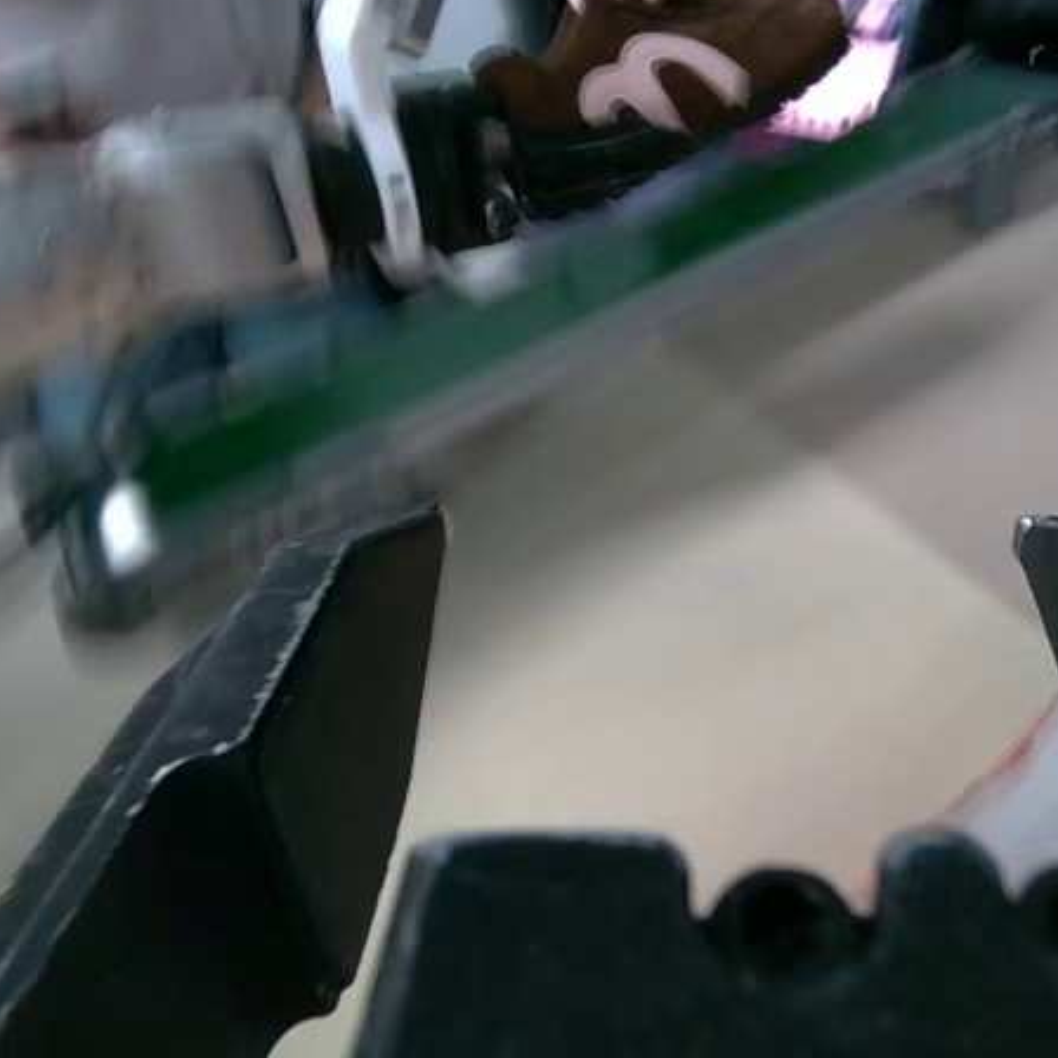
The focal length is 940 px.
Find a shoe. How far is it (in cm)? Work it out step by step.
Location: (704, 64)
Edges: (499, 55), (841, 55)
Apparent size = 841 - 499 = 342 px
Physical size ≈ 12.2 cm
Depth = focal length × physical size / apparent size = 940 × 12.2 / 342 = 33.5 cm
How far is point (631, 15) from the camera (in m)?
0.320
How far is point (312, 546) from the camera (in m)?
0.077
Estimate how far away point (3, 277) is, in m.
0.276
